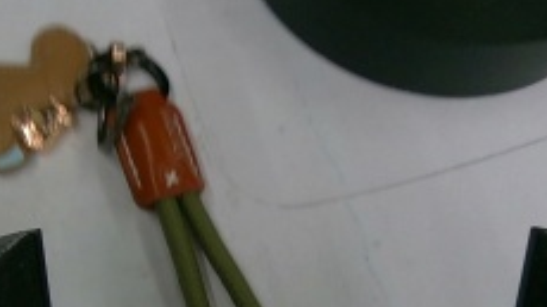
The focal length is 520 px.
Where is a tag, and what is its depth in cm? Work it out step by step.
Location: (158, 158)
Endpoints: (119, 158), (186, 135)
Span in pixels = sqrt((186 - 119)^2 + (158 - 135)^2) = 71 px
Actual span: about 2.2 cm
Depth = focal length * actual span / span in pixels = 520 * 2.2 / 71 = 16.1 cm
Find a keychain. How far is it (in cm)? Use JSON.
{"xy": [72, 77], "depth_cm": 17.6}
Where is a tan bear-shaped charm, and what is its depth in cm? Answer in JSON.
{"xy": [27, 94], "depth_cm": 17.4}
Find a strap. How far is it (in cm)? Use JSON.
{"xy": [186, 220], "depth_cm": 16.0}
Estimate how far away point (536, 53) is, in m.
0.159
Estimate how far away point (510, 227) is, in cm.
16.8
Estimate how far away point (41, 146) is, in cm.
16.9
